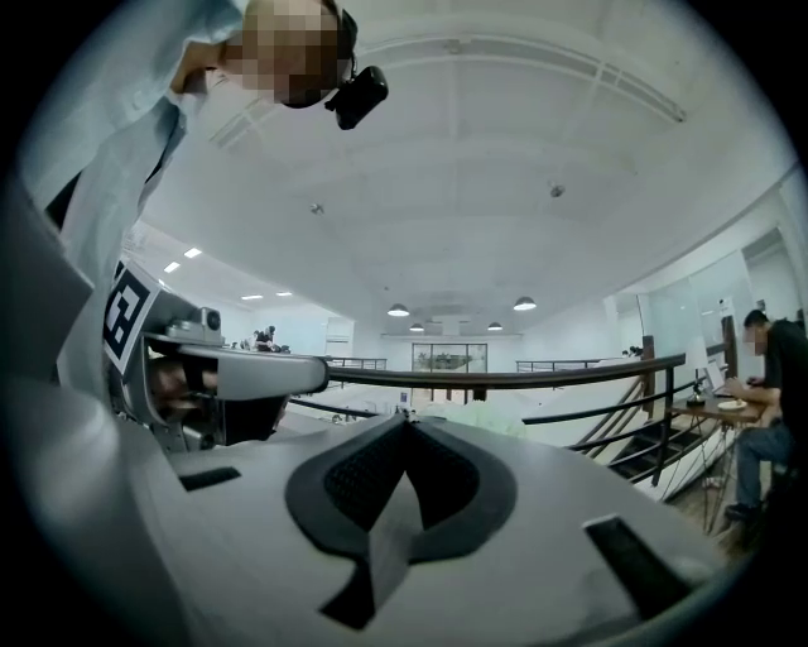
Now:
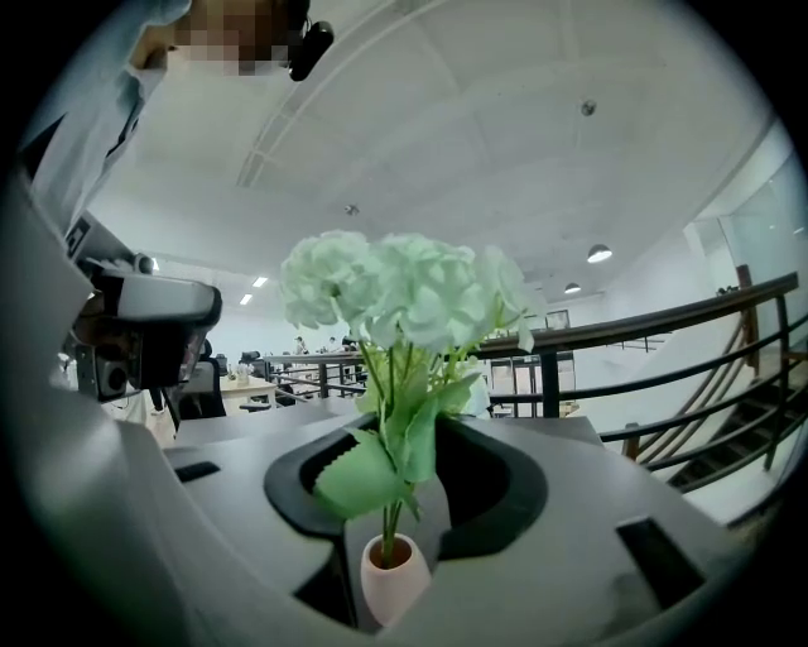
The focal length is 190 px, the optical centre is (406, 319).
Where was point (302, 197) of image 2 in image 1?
[269, 177]
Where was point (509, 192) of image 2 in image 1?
[463, 236]
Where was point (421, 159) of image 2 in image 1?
[397, 183]
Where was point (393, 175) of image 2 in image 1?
[367, 188]
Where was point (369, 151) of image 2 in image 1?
[354, 158]
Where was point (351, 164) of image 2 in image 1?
[332, 164]
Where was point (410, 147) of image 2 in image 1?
[393, 169]
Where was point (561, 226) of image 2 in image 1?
[497, 275]
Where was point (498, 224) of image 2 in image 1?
[445, 260]
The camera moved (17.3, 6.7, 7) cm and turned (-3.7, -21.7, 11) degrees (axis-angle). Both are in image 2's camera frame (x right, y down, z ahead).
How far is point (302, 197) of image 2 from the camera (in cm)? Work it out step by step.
Match in image 1: (269, 177)
Lens distortion: too large to triangulate
Depth by eye ~ 263.0 cm
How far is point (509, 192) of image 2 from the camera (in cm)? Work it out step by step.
Match in image 1: (463, 236)
Lens distortion: too large to triangulate
Depth by eye ~ 287.5 cm
